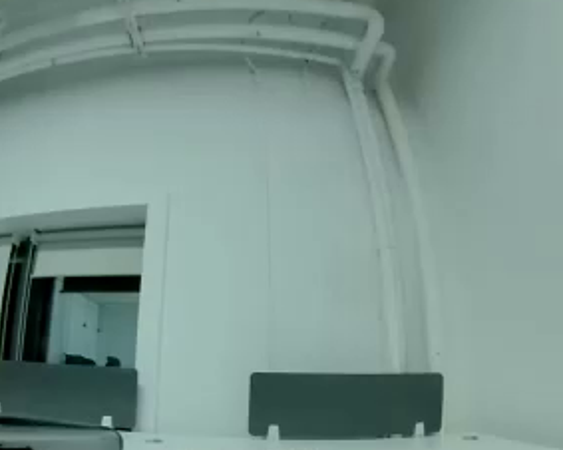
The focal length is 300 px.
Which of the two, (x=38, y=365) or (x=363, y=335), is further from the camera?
(x=363, y=335)

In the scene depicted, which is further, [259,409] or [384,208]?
[384,208]

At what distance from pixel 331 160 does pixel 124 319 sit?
55.83 inches

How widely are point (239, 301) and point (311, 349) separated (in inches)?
15.04

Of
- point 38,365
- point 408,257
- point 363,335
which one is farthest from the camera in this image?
point 408,257

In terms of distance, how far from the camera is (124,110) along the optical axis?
1746 mm

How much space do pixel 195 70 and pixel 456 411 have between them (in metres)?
2.382

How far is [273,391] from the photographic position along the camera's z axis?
1.027 m

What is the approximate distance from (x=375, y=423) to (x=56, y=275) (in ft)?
5.800

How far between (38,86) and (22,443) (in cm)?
264.7

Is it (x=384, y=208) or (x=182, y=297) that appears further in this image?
(x=384, y=208)

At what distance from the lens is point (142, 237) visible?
155.6 centimetres

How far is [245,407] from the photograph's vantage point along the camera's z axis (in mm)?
1088

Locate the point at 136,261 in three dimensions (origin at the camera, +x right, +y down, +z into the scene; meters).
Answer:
(-0.763, 0.166, 1.476)

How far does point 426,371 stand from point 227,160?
4.666ft

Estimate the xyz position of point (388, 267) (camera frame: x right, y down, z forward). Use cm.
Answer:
(50.4, 18.0, 144.1)

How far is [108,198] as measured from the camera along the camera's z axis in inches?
56.17

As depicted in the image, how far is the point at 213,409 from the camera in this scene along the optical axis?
105.6 cm

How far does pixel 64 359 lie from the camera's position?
119.0 cm

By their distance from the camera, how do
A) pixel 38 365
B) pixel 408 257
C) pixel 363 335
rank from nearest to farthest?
pixel 38 365 < pixel 363 335 < pixel 408 257

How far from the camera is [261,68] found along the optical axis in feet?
6.874

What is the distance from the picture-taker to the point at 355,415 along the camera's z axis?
3.441 feet

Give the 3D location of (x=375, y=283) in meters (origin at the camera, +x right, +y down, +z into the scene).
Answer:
(0.456, 0.263, 1.476)
